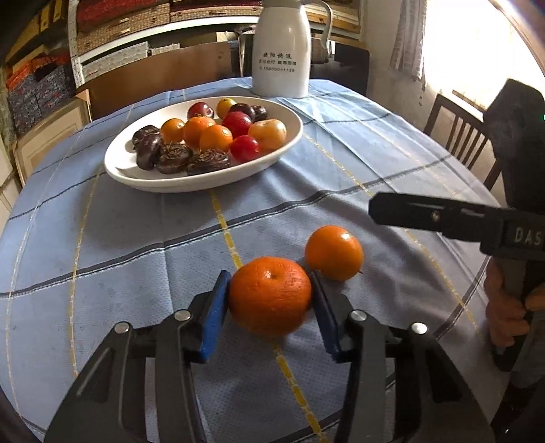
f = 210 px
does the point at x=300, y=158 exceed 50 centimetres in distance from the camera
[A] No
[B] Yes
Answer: [A] No
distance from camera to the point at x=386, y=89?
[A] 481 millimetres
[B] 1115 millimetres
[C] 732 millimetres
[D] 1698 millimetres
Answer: [B] 1115 millimetres
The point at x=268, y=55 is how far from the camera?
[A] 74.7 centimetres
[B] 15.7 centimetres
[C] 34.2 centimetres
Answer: [C] 34.2 centimetres
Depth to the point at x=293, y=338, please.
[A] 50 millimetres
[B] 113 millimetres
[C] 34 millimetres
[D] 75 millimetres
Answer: [B] 113 millimetres
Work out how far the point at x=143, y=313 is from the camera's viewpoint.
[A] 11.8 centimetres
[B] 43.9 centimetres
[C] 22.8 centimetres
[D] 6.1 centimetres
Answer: [A] 11.8 centimetres
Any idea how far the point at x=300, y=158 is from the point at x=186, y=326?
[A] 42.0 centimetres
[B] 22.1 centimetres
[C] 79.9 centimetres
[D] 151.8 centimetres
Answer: [B] 22.1 centimetres
